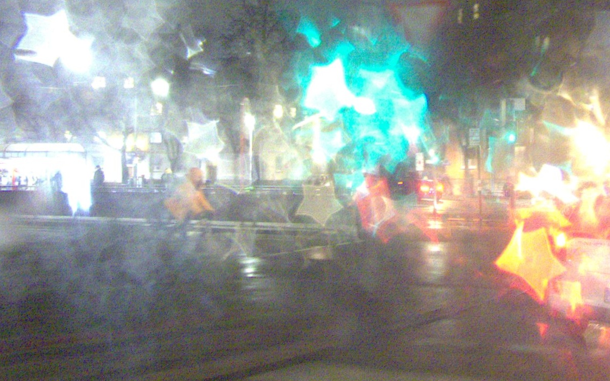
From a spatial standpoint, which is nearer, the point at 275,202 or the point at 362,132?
the point at 362,132

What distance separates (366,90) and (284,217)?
7436 millimetres

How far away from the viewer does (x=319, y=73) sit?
3006 centimetres

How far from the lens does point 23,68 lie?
5360 centimetres

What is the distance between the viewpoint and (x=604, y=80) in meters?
32.3

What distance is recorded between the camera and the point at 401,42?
6.48 m

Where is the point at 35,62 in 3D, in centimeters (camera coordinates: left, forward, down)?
(2963, 5403, -1346)

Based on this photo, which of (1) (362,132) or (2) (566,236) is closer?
(2) (566,236)

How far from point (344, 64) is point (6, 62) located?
57627 millimetres

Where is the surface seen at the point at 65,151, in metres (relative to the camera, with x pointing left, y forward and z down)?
(11.90, 24.73, -1.87)

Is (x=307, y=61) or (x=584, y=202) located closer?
(x=584, y=202)

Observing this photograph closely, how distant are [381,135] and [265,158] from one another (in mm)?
49890

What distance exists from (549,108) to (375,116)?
113 feet

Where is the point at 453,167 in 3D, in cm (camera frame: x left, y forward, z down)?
(-1106, 3867, -170)

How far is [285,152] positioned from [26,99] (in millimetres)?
29055

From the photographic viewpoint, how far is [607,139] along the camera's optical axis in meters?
32.1

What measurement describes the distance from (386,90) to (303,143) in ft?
183

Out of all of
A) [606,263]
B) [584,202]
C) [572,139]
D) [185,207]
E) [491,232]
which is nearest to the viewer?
[606,263]

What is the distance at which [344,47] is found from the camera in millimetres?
6638

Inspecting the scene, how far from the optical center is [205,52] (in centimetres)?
3549

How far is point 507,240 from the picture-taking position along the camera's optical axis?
12.2 m

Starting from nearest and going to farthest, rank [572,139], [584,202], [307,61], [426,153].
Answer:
[584,202], [307,61], [572,139], [426,153]

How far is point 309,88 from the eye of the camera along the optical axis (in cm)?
3397
